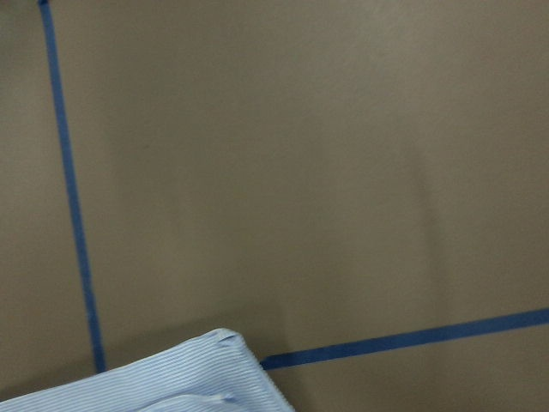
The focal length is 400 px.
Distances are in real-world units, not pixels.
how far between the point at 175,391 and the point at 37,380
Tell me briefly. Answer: approx 4.7 inches
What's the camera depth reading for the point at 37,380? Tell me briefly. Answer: Around 12.5 inches.
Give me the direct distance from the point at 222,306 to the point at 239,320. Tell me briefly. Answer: About 0.7 inches, straight-line.
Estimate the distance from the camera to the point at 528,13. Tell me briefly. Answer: Close to 11.3 inches.
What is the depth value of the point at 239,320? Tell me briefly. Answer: 11.7 inches or so.
